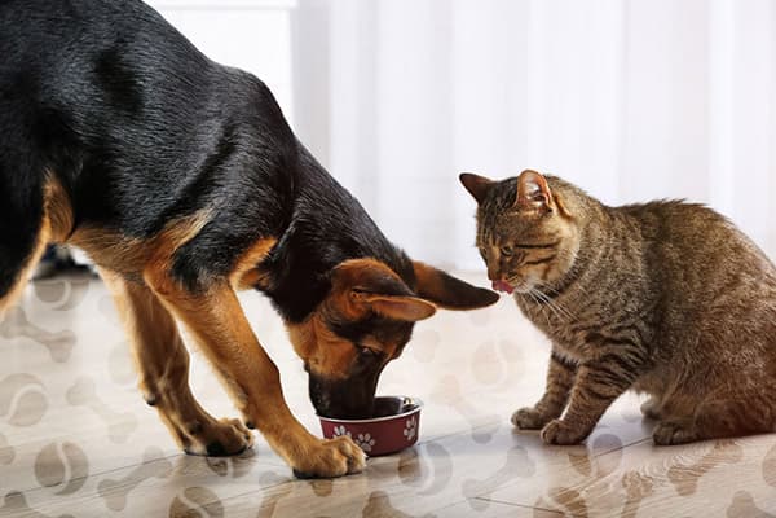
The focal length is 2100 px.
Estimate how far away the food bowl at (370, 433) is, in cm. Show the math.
Edge pixels: (321, 432), (422, 406)
Actual size ≈ 11.9 cm
Size in the image = √((422 − 321)² + (432 − 406)²) = 104 px
Distance from the camera = focal length × actual size ÷ size in the image = 2100 × 11.9 ÷ 104 = 240.3 cm
